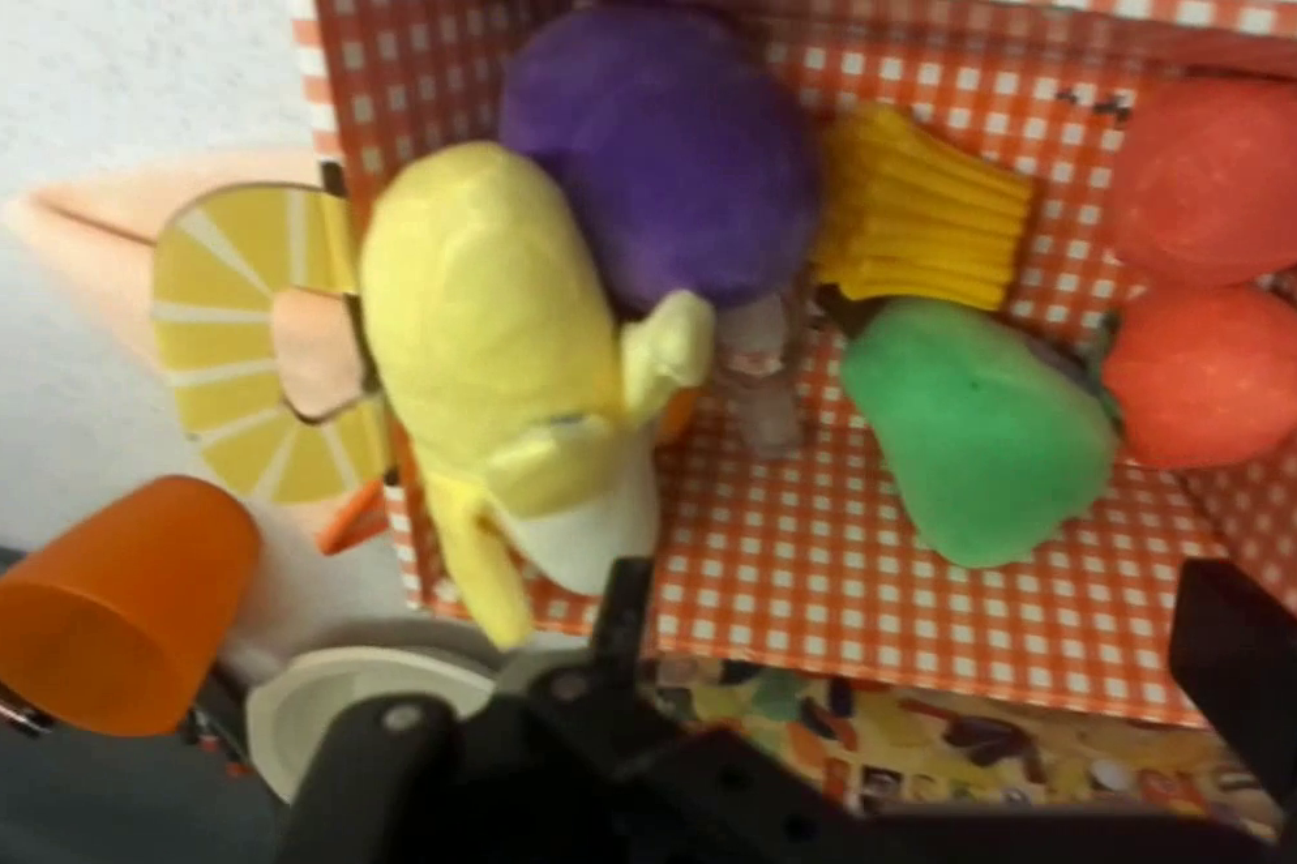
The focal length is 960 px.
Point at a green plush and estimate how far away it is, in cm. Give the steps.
Position in the image: (993, 428)
Edges: (867, 327), (1061, 522)
Apparent size = √((1061 − 867)² + (522 − 327)²) = 275 px
Actual size ≈ 7.8 cm
Depth = focal length × actual size ÷ apparent size = 960 × 7.8 ÷ 275 = 27.2 cm
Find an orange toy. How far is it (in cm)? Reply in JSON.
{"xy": [146, 634], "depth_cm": 32.9}
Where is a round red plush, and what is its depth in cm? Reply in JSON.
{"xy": [1207, 370], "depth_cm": 25.0}
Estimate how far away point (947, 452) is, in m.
0.268
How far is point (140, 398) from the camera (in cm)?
37.1
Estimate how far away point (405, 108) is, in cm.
20.6
